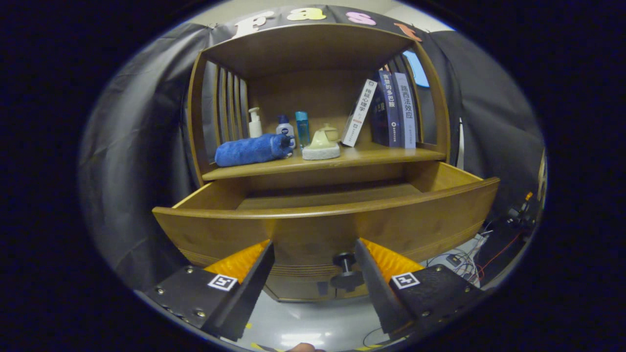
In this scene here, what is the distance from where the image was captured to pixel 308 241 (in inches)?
5.68

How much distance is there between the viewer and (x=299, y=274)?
0.539ft

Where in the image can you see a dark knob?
(346, 271)

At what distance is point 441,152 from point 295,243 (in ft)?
1.20

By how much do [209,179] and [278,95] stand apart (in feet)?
1.53

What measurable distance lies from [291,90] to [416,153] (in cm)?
52.4

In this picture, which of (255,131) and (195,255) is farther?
(255,131)

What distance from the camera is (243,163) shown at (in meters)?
0.33

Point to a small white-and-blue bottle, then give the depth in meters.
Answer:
(285, 128), 0.519 meters

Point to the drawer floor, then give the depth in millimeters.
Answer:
[332,195], 423 millimeters

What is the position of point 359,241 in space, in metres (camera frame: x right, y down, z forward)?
(0.040, 0.062, 0.135)

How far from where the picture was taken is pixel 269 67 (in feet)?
1.37

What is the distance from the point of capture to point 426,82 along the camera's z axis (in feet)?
1.78

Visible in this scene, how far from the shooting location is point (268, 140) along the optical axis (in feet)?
1.06

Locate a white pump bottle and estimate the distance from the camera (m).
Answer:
(255, 123), 0.485 m

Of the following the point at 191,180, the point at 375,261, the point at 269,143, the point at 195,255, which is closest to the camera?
the point at 375,261

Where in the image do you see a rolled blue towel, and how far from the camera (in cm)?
(252, 150), 31.7 cm

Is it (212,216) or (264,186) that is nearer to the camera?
(212,216)

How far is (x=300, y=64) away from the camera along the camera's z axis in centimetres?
43.0

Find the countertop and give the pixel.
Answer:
(371, 155)

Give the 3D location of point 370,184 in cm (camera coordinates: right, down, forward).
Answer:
(16.3, 0.6, 46.4)

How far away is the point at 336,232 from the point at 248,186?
41.4cm

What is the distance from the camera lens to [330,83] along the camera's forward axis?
1.716ft
